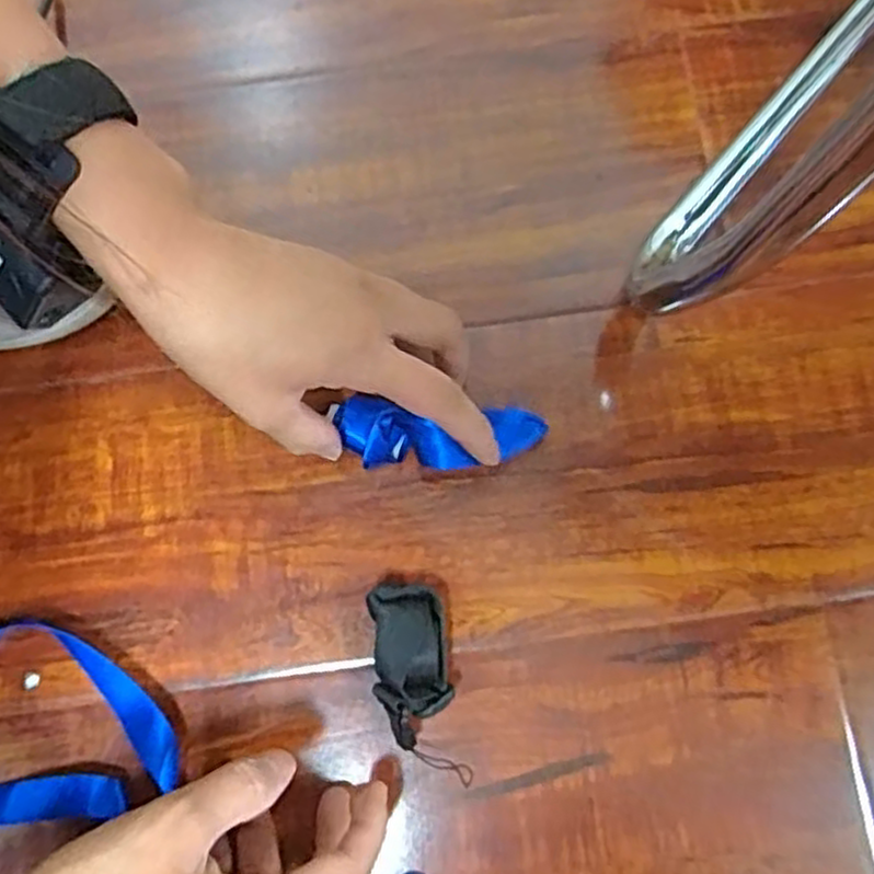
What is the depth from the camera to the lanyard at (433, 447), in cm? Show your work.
Opposite edges: (329, 415), (548, 432)
Actual size across the view ≈ 9.6 cm
Size in the image = √((548 − 329)² + (432 − 415)²) = 220 px
Focal length ≈ 800 px
Distance = focal length × actual size ÷ size in the image = 800 × 9.6 ÷ 220 = 34.9 cm
